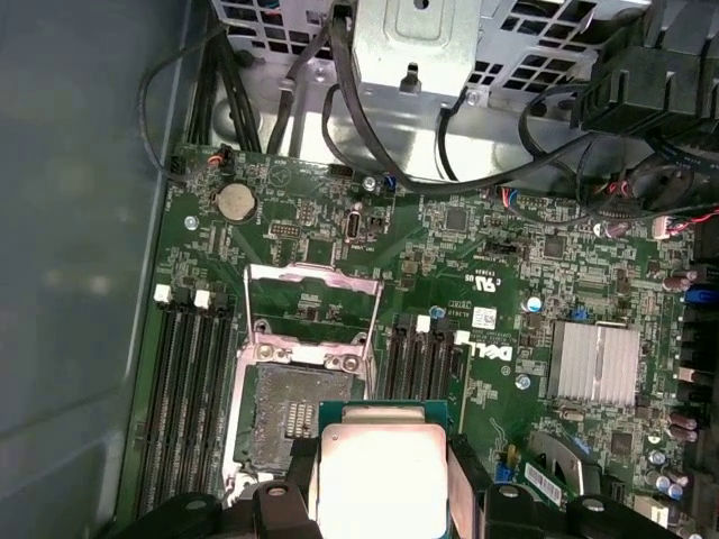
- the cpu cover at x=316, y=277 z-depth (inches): 9.7
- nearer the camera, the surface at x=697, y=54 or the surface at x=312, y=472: surface at x=312, y=472
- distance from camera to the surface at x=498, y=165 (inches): 10.6
